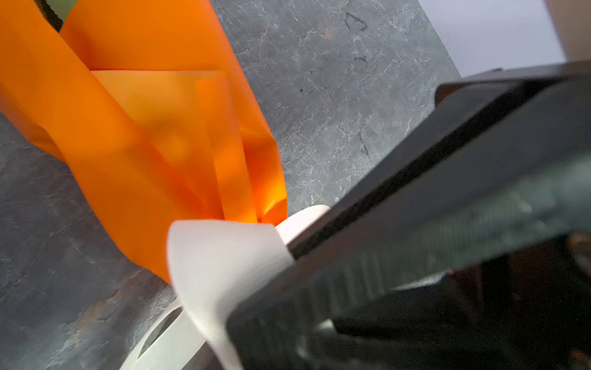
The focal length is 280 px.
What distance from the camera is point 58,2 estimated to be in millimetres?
166

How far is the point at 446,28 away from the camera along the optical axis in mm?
555

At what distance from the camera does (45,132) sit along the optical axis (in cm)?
12.8

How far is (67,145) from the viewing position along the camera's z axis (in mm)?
129

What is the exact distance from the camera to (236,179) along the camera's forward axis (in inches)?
6.10

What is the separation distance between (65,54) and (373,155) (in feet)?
1.019

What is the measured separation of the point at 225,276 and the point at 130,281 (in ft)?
0.563

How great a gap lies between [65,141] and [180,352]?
15.1 cm

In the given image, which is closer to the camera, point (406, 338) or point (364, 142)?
point (406, 338)

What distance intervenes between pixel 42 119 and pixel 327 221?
0.140m

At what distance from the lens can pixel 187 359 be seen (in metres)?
0.202

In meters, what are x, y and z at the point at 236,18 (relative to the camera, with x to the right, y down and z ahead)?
(-0.067, -0.177, 0.311)

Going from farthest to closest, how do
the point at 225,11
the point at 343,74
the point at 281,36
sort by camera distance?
the point at 343,74 → the point at 281,36 → the point at 225,11

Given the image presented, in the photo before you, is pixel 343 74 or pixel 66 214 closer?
pixel 66 214

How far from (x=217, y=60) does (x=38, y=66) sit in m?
0.100

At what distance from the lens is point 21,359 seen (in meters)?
0.164

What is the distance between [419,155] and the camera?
0.059 meters

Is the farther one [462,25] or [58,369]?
[462,25]

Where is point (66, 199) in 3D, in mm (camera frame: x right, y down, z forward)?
(-159, 9, 193)

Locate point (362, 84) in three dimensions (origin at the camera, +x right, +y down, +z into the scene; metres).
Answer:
(0.094, -0.132, 0.385)

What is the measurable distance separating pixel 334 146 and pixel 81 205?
0.799 ft

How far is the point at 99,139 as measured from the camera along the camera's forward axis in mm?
132

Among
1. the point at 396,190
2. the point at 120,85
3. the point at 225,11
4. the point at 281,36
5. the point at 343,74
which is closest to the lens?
the point at 396,190
